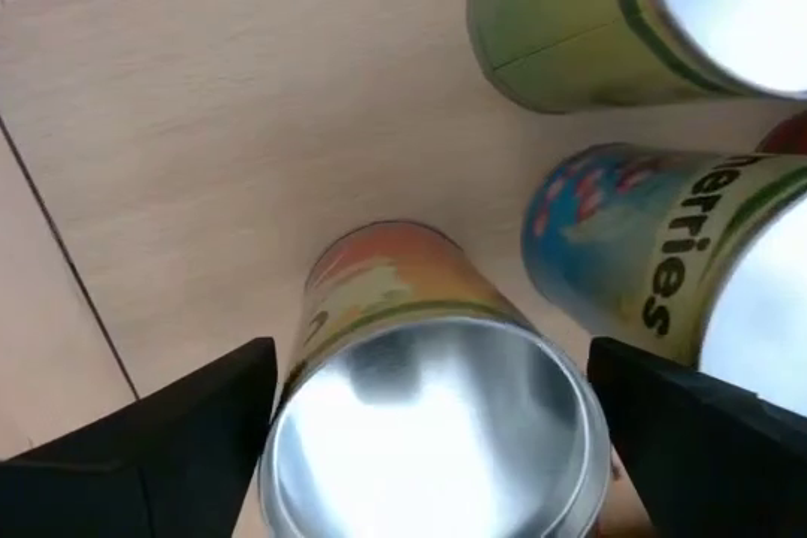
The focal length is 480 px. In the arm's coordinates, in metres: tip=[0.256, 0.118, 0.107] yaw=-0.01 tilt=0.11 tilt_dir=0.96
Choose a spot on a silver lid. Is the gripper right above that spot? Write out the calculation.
Silver lid: pixel (791, 328)
Going straight down, the gripper lands at: (411, 269)
Error right in the picture ≈ 0.064 m
Error up in the picture ≈ 0.012 m (measured parallel to the ground, though from here the point appears below the landing spot)
Picture right, in the arm's axes = (cos(yaw), sin(yaw)) = (cos(-0.01), sin(-0.01)) = (1.000, -0.010)
Picture up, in the arm's axes = (-sin(yaw), cos(yaw)) = (0.010, 1.000)
Move = error right · picture right + error up · picture up = 0.064 · (1.000, -0.010) + 0.012 · (0.010, 1.000) = (0.064, 0.011) m
Target = tip + move = (0.256, 0.118) + (0.064, 0.011) = (0.320, 0.129) m
Length of the move = √(0.064² + 0.011²) = 0.065 m
Lined up (within 0.02 m)? 0.065 ≥ 0.02, so no
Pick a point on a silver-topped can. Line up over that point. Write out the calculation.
Silver-topped can: pixel (701, 253)
Going straight down, the gripper lands at: (411, 269)
Error right in the picture ≈ 0.051 m
Error up in the picture ≈ 0.025 m
Picture right, in the arm's axes = (cos(yaw), sin(yaw)) = (cos(-0.01), sin(-0.01)) = (1.000, -0.010)
Picture up, in the arm's axes = (-sin(yaw), cos(yaw)) = (0.010, 1.000)
Move = error right · picture right + error up · picture up = 0.051 · (1.000, -0.010) + 0.025 · (0.010, 1.000) = (0.051, 0.024) m
Target = tip + move = (0.256, 0.118) + (0.051, 0.024) = (0.307, 0.142) m
Length of the move = √(0.051² + 0.024²) = 0.056 m
Lined up already (within 0.02 m)? 0.056 ≥ 0.02, so no
